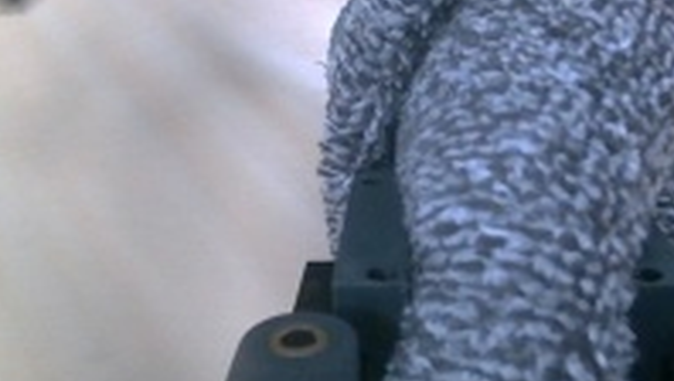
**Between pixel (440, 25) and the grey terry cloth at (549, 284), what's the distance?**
about 0.037 m

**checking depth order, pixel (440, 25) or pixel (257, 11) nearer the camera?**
pixel (440, 25)

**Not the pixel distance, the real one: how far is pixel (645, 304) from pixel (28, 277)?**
about 0.162 m

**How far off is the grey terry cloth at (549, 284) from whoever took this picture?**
about 0.066 m

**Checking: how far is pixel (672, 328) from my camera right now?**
about 0.072 m

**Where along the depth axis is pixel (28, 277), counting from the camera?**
about 0.193 m

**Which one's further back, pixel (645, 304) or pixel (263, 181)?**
pixel (263, 181)

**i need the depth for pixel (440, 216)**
about 0.073 m

